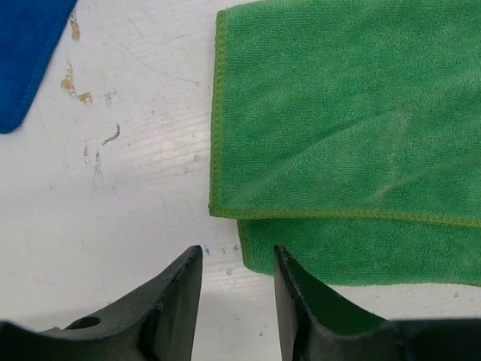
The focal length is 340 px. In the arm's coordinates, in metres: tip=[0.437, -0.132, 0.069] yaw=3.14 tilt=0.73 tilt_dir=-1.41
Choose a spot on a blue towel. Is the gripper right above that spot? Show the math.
Blue towel: pixel (21, 19)
Going straight down, the gripper lands at: (253, 227)
Gap right in the image ≈ -0.137 m
Gap up in the image ≈ 0.121 m
Image right, in the arm's axes = (cos(yaw), sin(yaw)) = (cos(3.14), sin(3.14)) = (-1.000, 0.002)
Image up, in the arm's axes = (-sin(yaw), cos(yaw)) = (-0.002, -1.000)
Move = gap right × image right + gap up × image up = -0.137 × (-1.000, 0.002) + 0.121 × (-0.002, -1.000) = (0.137, -0.121) m
Goal = tip + move = (0.437, -0.132) + (0.137, -0.121) = (0.574, -0.253) m
Length of the move = √(0.137² + (-0.121)²) = 0.183 m
Lined up (within 0.02 m)? 0.183 ≥ 0.02, so no
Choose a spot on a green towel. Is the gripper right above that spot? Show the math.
Green towel: pixel (369, 115)
Going straight down, the gripper lands at: (253, 227)
Gap right in the image ≈ 0.063 m
Gap up in the image ≈ 0.064 m
Image right, in the arm's axes = (cos(yaw), sin(yaw)) = (cos(3.14), sin(3.14)) = (-1.000, 0.002)
Image up, in the arm's axes = (-sin(yaw), cos(yaw)) = (-0.002, -1.000)
Move = gap right × image right + gap up × image up = 0.063 × (-1.000, 0.002) + 0.064 × (-0.002, -1.000) = (-0.063, -0.064) m
Goal = tip + move = (0.437, -0.132) + (-0.063, -0.064) = (0.374, -0.196) m
Length of the move = √((-0.063)² + (-0.064)²) = 0.090 m
Lined up (within 0.02 m)? 0.090 ≥ 0.02, so no
